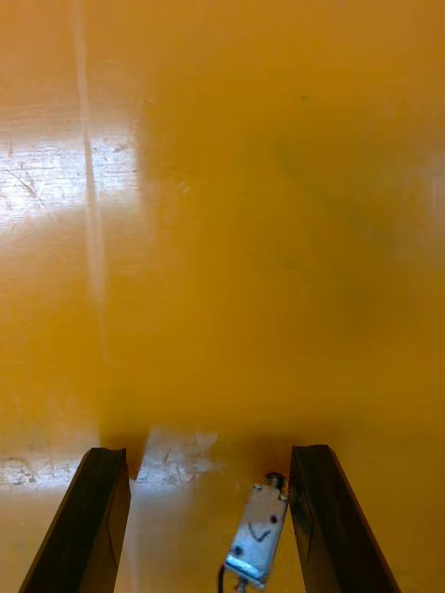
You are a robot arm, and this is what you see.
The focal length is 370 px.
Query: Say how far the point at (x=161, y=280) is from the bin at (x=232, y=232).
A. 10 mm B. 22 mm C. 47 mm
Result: B.
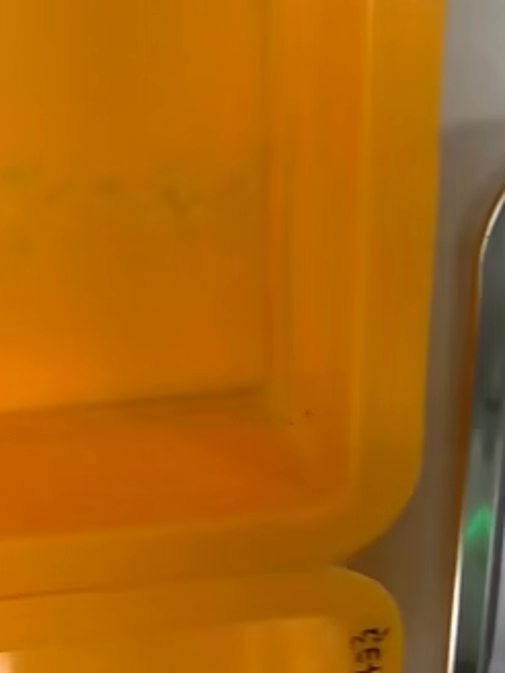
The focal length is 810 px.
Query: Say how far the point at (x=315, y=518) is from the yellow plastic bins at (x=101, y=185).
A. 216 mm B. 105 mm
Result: B.
